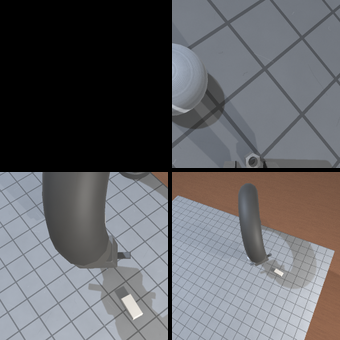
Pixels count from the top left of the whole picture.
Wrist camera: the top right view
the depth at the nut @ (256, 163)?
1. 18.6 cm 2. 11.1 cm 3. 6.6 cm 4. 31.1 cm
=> 2.
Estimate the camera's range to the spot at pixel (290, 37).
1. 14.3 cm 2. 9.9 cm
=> 1.
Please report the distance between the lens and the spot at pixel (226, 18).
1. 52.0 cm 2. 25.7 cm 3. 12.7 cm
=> 3.
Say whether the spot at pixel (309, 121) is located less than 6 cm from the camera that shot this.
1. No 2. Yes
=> 1.
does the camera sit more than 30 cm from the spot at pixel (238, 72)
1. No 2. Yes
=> 1.
